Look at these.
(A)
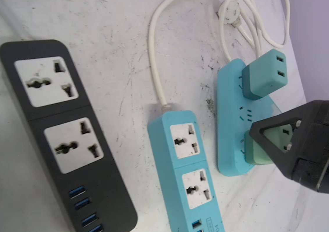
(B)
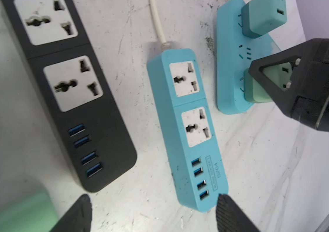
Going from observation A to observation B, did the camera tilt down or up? down
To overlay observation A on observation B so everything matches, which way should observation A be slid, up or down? up
